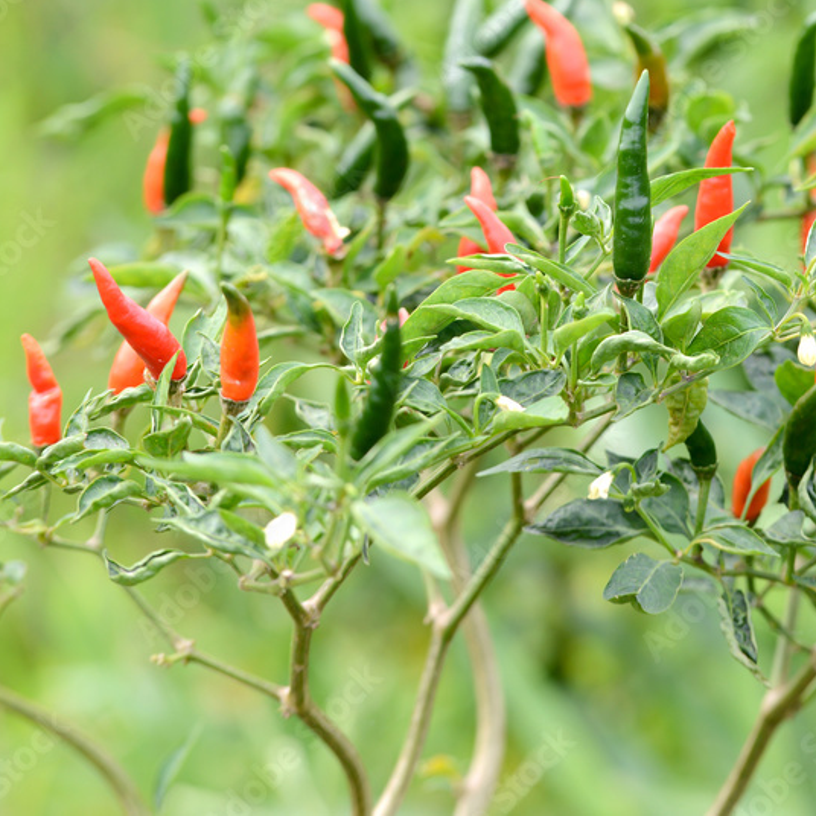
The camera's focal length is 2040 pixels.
1. Find the distance between the red chili pepper near (717, 192) and the camera. Measure in cm. Reply in plain English.
The distance from the camera to the red chili pepper near (717, 192) comes out to 49.2 centimetres.
2. how big is the ripening chili pepper near (632, 197) lengthwise
Measure in cm. Reply in plain English.
In the real world, the longest dimension of the ripening chili pepper near (632, 197) is about 4.8 centimetres.
3. Tell me how far into the scene the ripening chili pepper near (632, 197) sits, measured from the camera. Measure in cm. Reply in plain English.
The ripening chili pepper near (632, 197) lies at roughly 44.1 centimetres from the camera.
4. Can I get the width of the red chili pepper near (717, 192)? Measure in cm. Reply in plain English.
In reality, the red chili pepper near (717, 192) is 0.8 centimetres wide.
5. Guess the length of the red chili pepper near (717, 192). Measure in cm. Reply in plain English.
The physical length of the red chili pepper near (717, 192) comes to roughly 3.5 centimetres.
